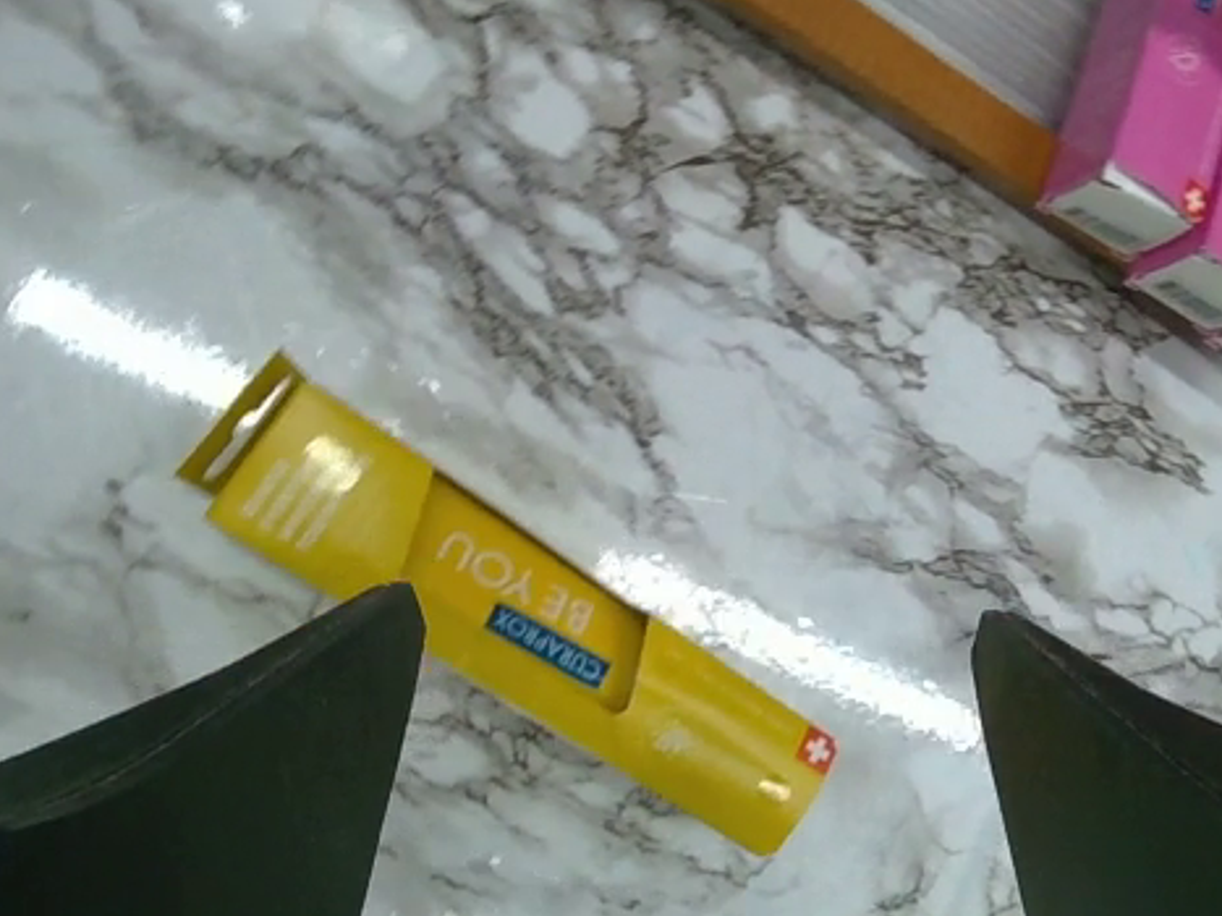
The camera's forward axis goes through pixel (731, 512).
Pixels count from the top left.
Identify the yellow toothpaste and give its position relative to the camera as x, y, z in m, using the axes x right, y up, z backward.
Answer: (-0.092, 0.006, -0.222)
